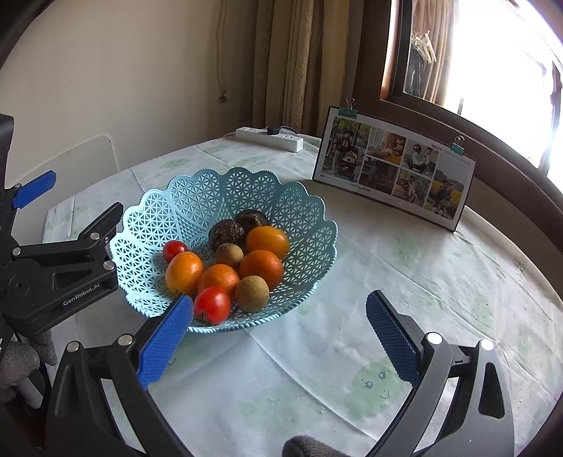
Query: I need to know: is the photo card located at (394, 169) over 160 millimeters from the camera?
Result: yes
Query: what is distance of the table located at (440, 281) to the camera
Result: 22.2 centimeters
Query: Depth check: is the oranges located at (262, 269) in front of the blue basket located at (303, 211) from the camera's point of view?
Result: yes
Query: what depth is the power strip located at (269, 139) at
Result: 50.9 centimeters
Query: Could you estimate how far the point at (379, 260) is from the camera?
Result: 24.7 centimeters
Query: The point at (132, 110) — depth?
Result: 52.1 centimeters
